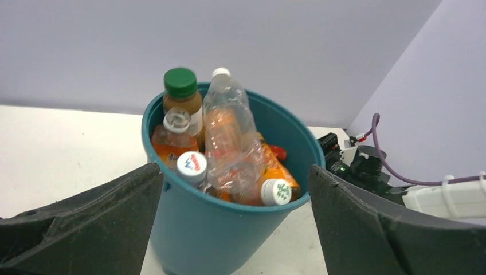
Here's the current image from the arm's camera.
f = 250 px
Q1. Zoomed in at the bottom of this image and scrolling up, which of the bottle at [172, 141] or the white cap at [275, 187] comes into view first?
A1. the white cap

Q2. If you traced a finger across the picture starting from its left side, would it hit the bottle at [172, 141] after the white cap at [275, 187]?
A2. no

Q3. In a left-right flipped copy of this picture, which side would the bottle at [172, 141] be on relative to the white cap at [275, 187], left or right?
A3. right

